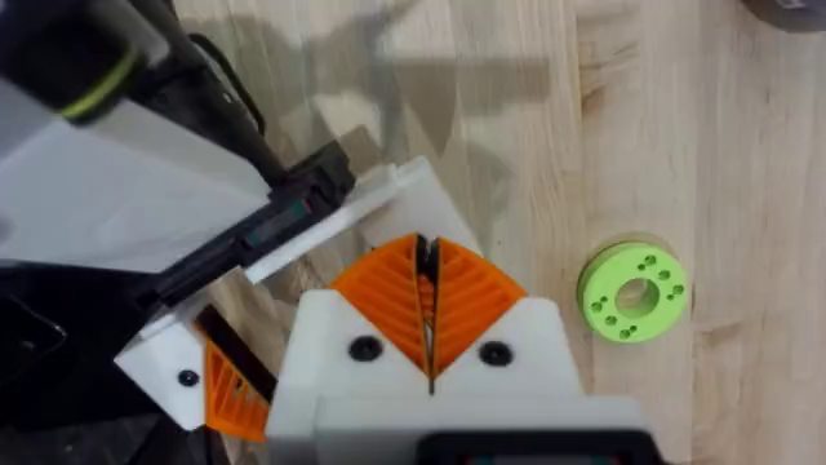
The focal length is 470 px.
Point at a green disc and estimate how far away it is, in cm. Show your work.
Position in the image: (633, 288)
Edge pixels: (584, 316), (681, 267)
Size in the image = √((681 − 584)² + (316 − 267)²) = 109 px
True size ≈ 8.7 cm
Depth = focal length × true size ÷ size in the image = 470 × 8.7 ÷ 109 = 37.5 cm
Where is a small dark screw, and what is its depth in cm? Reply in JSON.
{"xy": [365, 346], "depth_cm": 12.5}
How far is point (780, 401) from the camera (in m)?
0.45
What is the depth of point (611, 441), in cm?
9.3
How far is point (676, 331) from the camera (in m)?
0.43
